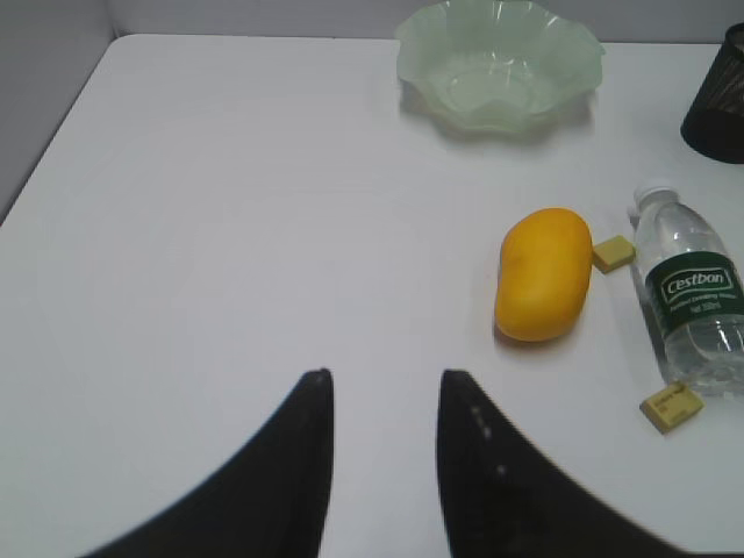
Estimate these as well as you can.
- How wide does the hand have to open to take the yellow mango?
- 5.9 cm
